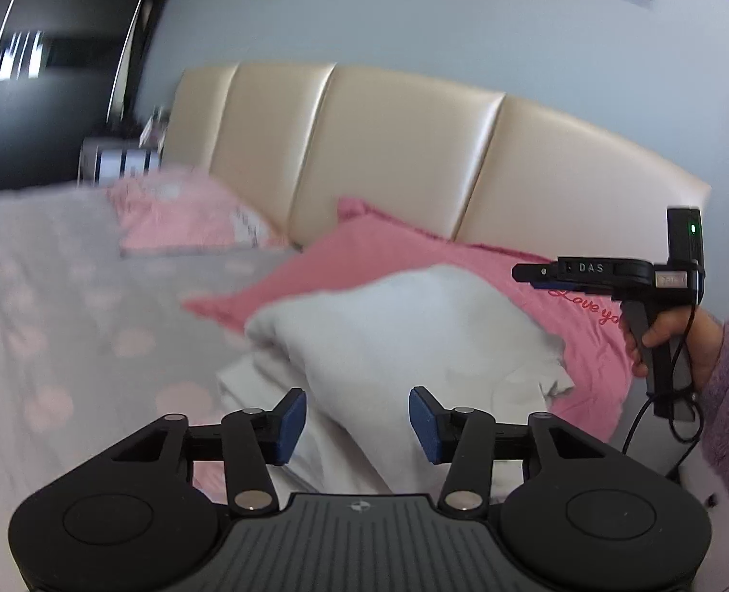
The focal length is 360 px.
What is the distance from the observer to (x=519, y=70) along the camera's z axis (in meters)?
0.671

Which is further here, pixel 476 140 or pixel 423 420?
pixel 476 140

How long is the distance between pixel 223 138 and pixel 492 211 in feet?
3.209

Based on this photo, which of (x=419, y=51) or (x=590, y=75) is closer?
(x=590, y=75)

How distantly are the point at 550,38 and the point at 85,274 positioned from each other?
3.703ft

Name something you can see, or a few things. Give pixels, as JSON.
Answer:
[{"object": "fuzzy purple sleeve", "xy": [727, 373]}, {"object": "white garment", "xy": [405, 336]}, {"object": "pink pillow", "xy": [453, 258]}, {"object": "grey spotted bedspread", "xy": [45, 325]}]

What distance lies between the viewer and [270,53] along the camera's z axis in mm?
1083

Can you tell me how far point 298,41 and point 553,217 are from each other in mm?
1020

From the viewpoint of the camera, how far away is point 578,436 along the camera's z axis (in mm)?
77

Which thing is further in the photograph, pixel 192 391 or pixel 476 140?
pixel 476 140

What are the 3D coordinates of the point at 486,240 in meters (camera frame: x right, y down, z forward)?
(0.252, -0.117, 0.708)

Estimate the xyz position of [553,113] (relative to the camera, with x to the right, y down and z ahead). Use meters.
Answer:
(0.378, -0.370, 0.581)

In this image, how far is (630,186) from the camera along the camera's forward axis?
1.702 ft

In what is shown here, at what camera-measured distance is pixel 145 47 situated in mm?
1571

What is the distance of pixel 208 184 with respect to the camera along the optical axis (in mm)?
1015

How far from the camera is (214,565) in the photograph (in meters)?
0.039

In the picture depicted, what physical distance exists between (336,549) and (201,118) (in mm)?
1530

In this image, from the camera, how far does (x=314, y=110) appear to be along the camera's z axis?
895 millimetres
